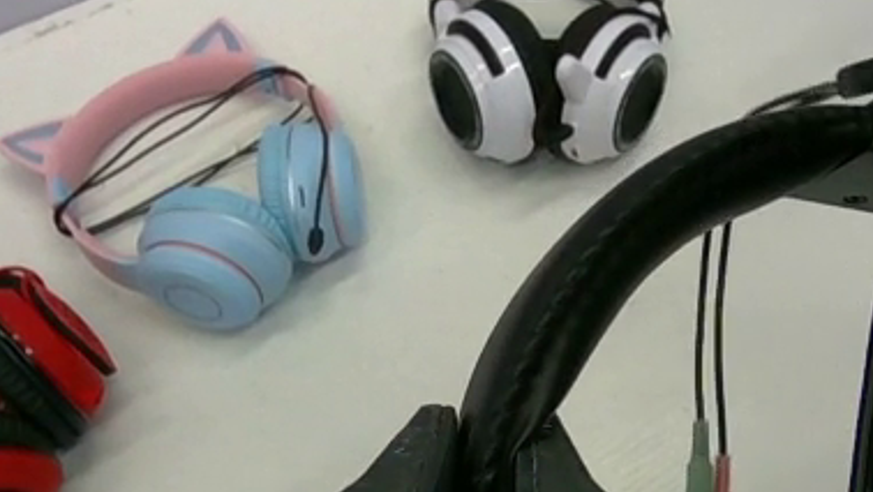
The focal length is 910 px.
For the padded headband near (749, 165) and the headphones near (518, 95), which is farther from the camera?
the headphones
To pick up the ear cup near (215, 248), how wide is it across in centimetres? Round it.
8cm
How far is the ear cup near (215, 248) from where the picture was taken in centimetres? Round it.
47cm
